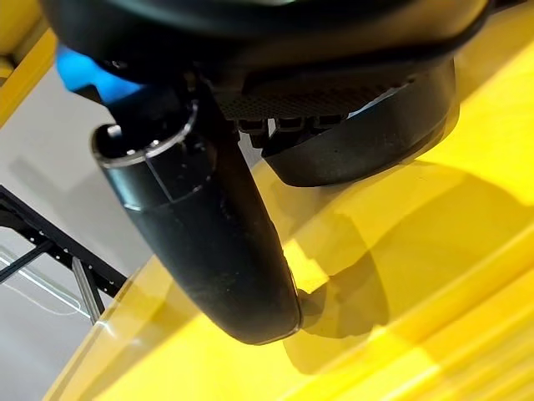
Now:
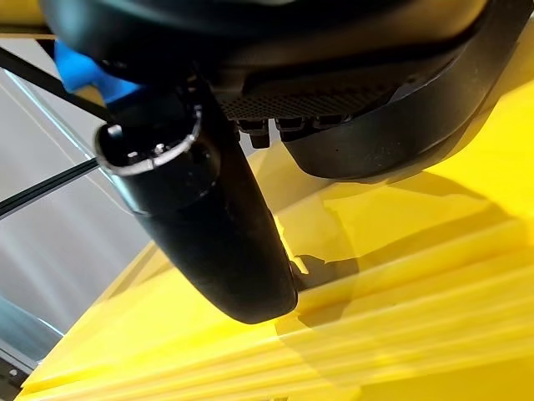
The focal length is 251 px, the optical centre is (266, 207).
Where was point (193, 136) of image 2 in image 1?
moved
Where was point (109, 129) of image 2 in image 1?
on the gripper
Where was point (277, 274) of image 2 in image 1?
on the gripper
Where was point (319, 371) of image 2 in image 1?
out of view
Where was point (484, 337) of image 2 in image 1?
out of view
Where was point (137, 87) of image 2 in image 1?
on the gripper
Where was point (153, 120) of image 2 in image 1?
on the gripper
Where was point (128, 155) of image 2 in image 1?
on the gripper
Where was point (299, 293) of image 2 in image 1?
on the gripper
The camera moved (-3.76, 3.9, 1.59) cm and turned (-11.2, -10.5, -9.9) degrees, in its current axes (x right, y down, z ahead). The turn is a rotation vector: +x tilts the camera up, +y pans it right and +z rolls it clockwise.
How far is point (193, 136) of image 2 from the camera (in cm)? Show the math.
Same point in image 1: it moved, so can't triangulate
Depth ≈ 5.3 cm
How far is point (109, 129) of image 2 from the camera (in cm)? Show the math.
Same point in image 1: it moves with the camera, so can't triangulate
Depth ≈ 5.6 cm
